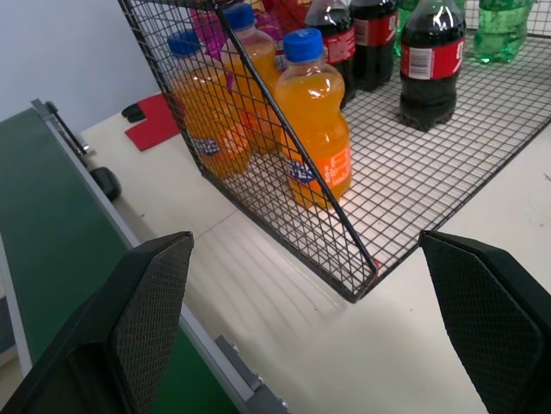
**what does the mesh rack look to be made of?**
black metal wire

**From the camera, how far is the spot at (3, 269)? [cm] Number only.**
27.0

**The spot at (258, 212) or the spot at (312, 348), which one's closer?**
spot at (312, 348)

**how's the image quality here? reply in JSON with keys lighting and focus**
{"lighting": "bright enough to see clearly", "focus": "mostly sharp, slightly soft"}

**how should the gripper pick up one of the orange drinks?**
upright, gentle grip around the body

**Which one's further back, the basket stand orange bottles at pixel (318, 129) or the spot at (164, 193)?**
spot at (164, 193)

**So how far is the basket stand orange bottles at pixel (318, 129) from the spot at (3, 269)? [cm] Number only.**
27.7

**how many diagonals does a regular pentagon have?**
five

